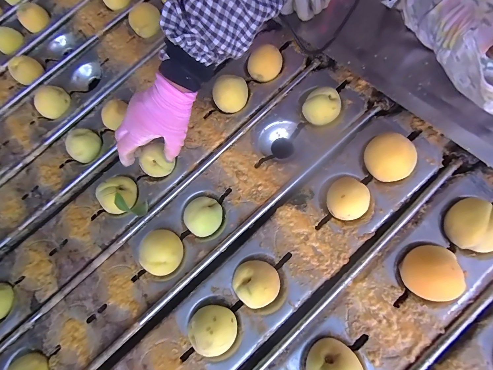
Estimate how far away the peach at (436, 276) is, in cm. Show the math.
Edge pixels: (399, 273), (463, 273)
Physical size ≈ 8.4 cm
Size in the image = 463 - 399 = 64 px
Focal length ≈ 250 px
Depth = focal length * physical size / size in the image = 250 * 8.4 / 64 = 32.8 cm
